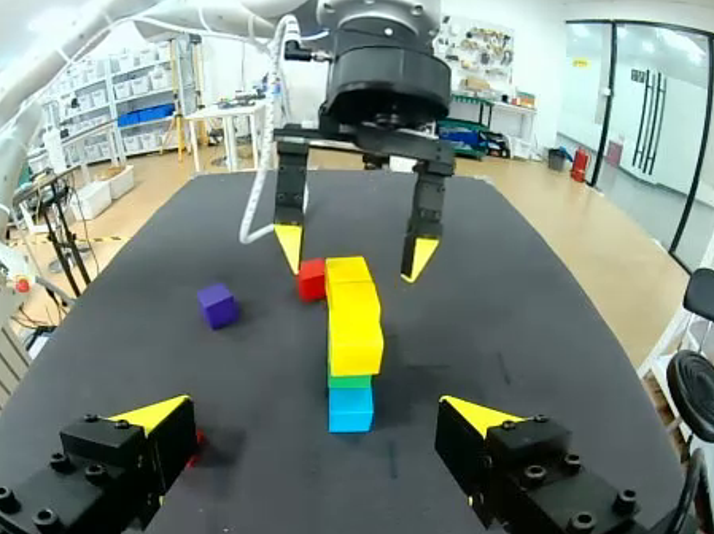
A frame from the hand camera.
The width across the blue cube at x=352, y=406 works out to thirty millimetres.
The red cube at x=312, y=270 is at a depth of three hundred fifty-three millimetres.
The width of the yellow cube at x=355, y=342 is thirty millimetres.
